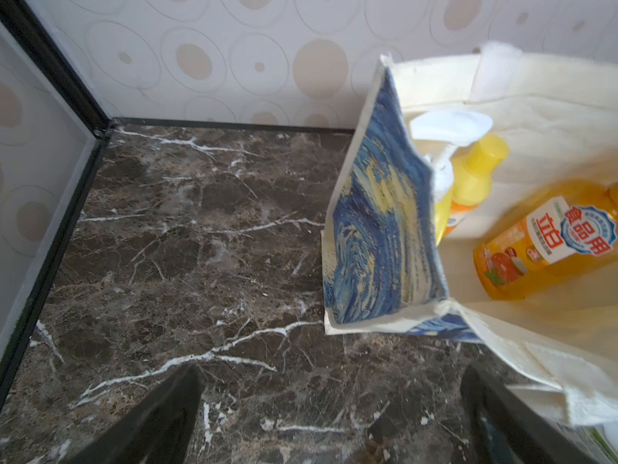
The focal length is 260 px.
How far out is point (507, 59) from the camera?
174mm

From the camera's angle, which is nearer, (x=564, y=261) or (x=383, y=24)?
(x=564, y=261)

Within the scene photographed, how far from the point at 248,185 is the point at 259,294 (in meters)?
0.19

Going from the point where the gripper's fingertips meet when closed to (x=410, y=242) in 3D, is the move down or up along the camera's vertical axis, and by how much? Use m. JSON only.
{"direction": "up", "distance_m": 0.044}

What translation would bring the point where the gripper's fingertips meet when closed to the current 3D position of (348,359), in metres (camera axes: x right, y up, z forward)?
(0.049, -0.115, 0.263)

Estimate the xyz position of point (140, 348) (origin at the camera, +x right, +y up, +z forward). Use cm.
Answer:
(-21.6, -14.1, 35.6)

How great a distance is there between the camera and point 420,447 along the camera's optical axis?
0.32 metres

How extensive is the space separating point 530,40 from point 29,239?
897mm

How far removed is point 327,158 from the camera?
0.52 metres

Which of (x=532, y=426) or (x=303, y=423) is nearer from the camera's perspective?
(x=532, y=426)

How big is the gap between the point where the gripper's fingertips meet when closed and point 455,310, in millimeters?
61

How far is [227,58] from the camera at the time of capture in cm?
46.7

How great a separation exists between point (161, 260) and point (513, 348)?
431 millimetres

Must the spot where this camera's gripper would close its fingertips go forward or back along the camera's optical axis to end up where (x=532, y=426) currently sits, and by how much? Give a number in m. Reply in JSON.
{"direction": "back", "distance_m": 0.034}

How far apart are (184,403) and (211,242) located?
357 millimetres

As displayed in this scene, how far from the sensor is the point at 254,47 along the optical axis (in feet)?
1.49

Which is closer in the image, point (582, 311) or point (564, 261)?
point (564, 261)

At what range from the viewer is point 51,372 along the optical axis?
34.1 cm

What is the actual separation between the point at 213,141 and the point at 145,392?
0.39m

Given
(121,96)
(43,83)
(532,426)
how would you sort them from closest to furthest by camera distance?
(532,426) → (43,83) → (121,96)

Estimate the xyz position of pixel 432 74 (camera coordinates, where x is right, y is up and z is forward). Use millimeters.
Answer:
(83, 98, 166)

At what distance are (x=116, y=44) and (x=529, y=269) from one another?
704mm

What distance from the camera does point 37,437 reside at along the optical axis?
314 millimetres

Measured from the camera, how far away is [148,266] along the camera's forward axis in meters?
0.40

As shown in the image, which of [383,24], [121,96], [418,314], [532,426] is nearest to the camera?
[532,426]

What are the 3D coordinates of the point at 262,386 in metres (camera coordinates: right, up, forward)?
(-0.058, -0.185, 0.341)

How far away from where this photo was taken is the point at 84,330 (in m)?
0.36
